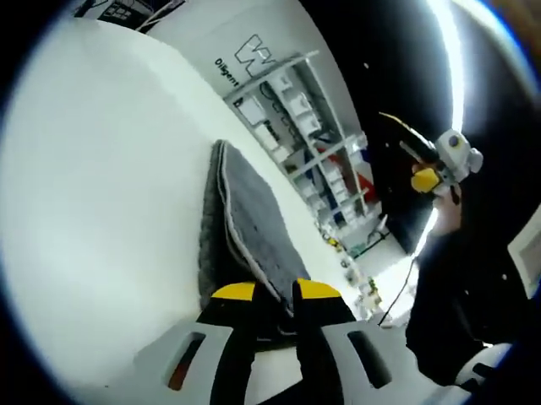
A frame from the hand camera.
(1) distance from camera to the point at (340, 188) (millimeters)?
Solution: 3382
(2) Which is at a greater distance from the camera, the point at (264, 351) or the point at (201, 191)?
Solution: point at (201, 191)
(3) Please report the distance between the lens and the point at (132, 130). Measure in millimeters.
Solution: 121
